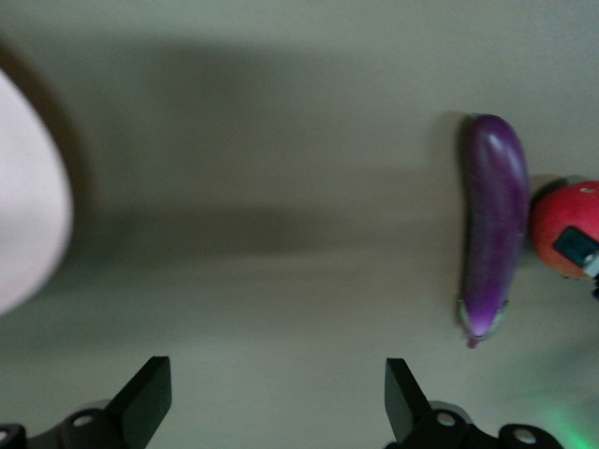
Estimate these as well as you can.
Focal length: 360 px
Q1. I'd like to know which is nearer the camera: the spot at (533, 181) or the spot at (28, 340).
A1. spot at (28, 340)

Q2. Estimate the real-world distance between the spot at (358, 368) and the spot at (486, 249). Report lengths in cm. A rough figure will do.
A2. 18

Q3. If you stretched a string from the spot at (284, 108) straight to the spot at (28, 340), how long would it be (cm)? A rough figure will do.
A3. 25

